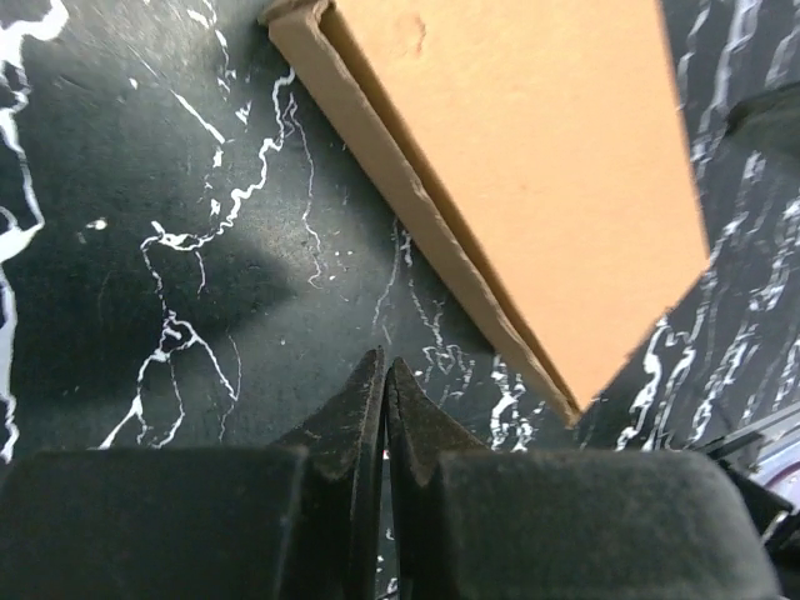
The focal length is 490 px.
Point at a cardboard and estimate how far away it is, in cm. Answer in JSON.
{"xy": [515, 128], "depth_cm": 13.5}
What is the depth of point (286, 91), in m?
0.150
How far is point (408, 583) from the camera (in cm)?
7.0
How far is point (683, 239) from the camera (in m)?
0.199
